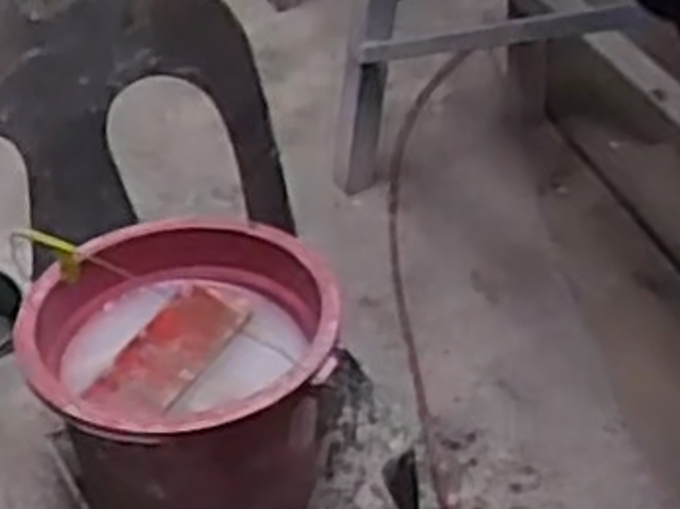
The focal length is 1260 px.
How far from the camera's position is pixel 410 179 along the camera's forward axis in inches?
82.90

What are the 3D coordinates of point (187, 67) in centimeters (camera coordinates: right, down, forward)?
(-15.5, -19.0, 127.6)

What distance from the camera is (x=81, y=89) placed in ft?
4.074

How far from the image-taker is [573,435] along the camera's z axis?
1723 millimetres

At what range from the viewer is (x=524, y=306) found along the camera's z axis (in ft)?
6.353

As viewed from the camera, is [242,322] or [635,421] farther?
[635,421]

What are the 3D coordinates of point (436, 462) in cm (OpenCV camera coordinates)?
(12.9, 28.1, 170.1)

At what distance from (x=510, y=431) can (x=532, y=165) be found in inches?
22.42

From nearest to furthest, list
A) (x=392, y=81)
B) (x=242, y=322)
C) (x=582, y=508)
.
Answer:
(x=242, y=322)
(x=582, y=508)
(x=392, y=81)

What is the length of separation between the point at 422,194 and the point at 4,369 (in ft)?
3.166

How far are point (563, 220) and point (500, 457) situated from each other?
0.512m

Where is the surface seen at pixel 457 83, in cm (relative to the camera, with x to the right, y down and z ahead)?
(20.7, -30.1, 222.1)

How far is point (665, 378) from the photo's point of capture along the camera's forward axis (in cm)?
180.2

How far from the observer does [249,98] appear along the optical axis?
1.307 m

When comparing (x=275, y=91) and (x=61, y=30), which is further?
(x=275, y=91)

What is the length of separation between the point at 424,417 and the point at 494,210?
1.472 ft

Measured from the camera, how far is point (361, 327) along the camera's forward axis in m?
1.880

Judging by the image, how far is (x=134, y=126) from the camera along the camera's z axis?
2081mm

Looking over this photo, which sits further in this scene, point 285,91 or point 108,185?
point 285,91

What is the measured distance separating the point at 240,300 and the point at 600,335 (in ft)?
2.784

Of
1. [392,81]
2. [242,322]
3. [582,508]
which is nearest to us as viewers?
[242,322]

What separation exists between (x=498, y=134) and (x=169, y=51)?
1022 mm

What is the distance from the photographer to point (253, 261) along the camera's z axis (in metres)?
1.194
